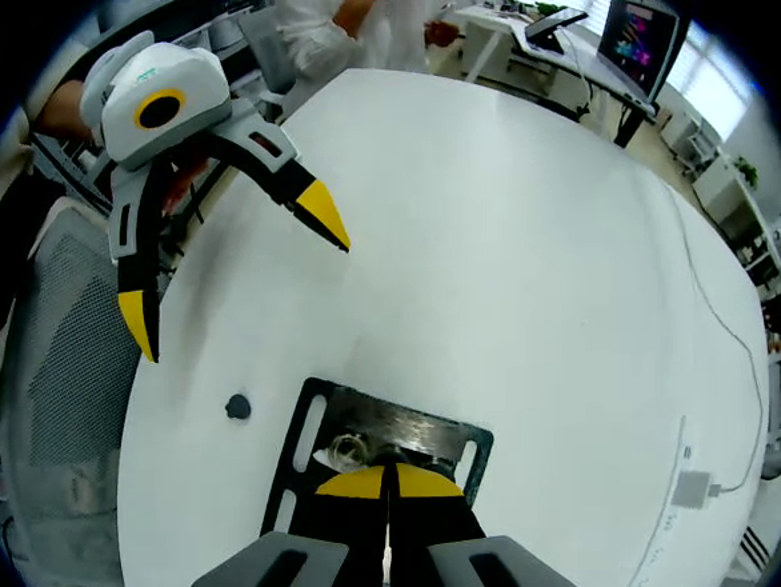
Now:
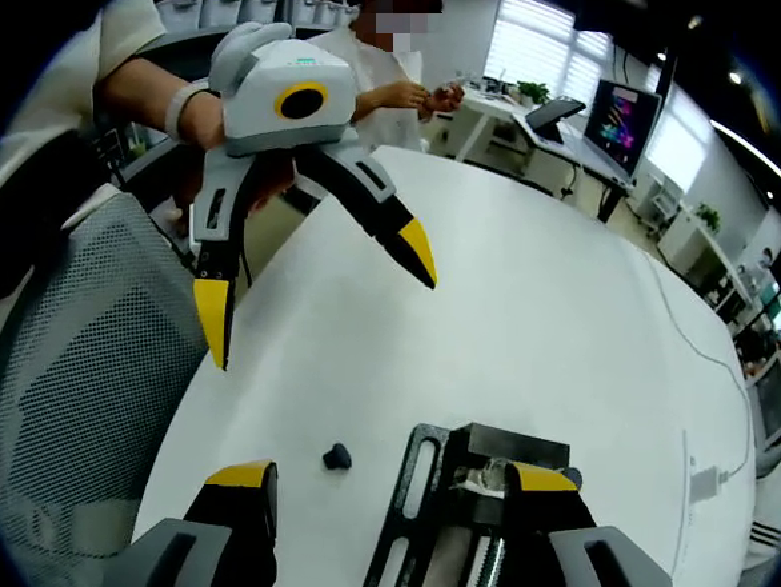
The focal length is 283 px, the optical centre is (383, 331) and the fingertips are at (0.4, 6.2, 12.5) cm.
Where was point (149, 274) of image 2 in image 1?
[101, 263]
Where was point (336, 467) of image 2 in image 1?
[234, 417]
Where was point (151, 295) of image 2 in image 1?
[106, 279]
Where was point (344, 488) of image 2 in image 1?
[243, 435]
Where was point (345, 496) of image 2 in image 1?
[243, 442]
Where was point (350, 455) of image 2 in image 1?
[249, 405]
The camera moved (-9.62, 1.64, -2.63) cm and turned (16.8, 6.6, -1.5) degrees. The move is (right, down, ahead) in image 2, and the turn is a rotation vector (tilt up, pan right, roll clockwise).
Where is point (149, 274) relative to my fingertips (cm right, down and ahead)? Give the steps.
Match in image 1: (101, 263)
Lens distortion: too large to triangulate
Depth by eye ≈ 16.5 cm
Right of the camera ≈ -18.6 cm
Down from the camera ≈ -4.6 cm
From the fingertips = (right, down, depth) - fingertips = (-18.6, -4.6, 16.5) - (0.4, 6.2, 12.5) = (-19.0, -10.8, 4.0) cm
Would the fingertips close on that exact spot? no
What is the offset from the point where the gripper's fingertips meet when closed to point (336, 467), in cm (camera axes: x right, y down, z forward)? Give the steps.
Match in image 1: (234, 417)
Lens distortion: too large to triangulate
Depth by eye ≈ 16.3 cm
Right of the camera ≈ -3.0 cm
Down from the camera ≈ 8.6 cm
From the fingertips = (right, down, depth) - fingertips = (-3.0, 8.6, 16.3) - (0.4, 6.2, 12.5) = (-3.4, 2.4, 3.8) cm
Would the fingertips close on that exact spot? no
